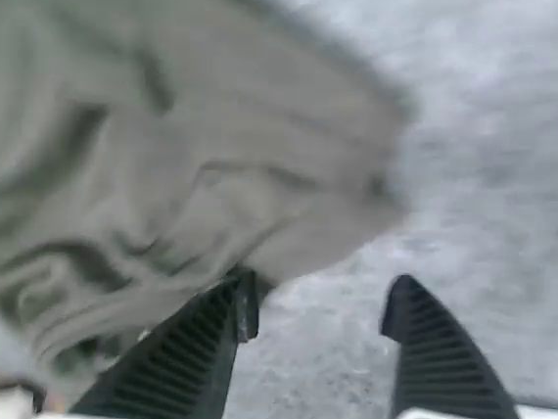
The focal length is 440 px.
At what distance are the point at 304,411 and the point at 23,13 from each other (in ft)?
0.75

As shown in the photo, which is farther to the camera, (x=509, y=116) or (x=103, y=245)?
(x=103, y=245)

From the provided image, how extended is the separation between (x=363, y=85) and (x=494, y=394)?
11.1 centimetres

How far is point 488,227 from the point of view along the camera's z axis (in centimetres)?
18.4

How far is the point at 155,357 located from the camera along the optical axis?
0.09 meters

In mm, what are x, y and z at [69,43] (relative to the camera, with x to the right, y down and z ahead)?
(-76, -60, 161)

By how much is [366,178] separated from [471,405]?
108 millimetres

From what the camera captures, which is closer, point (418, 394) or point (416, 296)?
point (418, 394)

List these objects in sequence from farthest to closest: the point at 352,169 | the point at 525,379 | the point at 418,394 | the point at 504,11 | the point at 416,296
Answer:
the point at 525,379
the point at 352,169
the point at 504,11
the point at 416,296
the point at 418,394

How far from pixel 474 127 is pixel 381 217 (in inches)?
1.94

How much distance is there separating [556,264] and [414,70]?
0.11m

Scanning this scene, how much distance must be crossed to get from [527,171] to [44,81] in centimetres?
18.7

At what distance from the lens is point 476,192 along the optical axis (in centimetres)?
17.7

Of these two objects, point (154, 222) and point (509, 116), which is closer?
point (509, 116)

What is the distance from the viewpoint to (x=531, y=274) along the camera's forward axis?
0.635ft

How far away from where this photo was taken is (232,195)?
185mm

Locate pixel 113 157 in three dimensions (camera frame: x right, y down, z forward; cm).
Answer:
(-6.7, -2.1, 18.1)

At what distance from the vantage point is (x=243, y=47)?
0.518ft

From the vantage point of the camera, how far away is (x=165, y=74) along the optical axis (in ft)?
0.54

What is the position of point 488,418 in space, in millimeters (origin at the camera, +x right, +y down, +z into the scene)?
(37, 37, 78)

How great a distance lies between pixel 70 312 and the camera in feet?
0.72

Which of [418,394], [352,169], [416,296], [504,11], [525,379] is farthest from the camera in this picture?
[525,379]

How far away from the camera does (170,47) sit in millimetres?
160
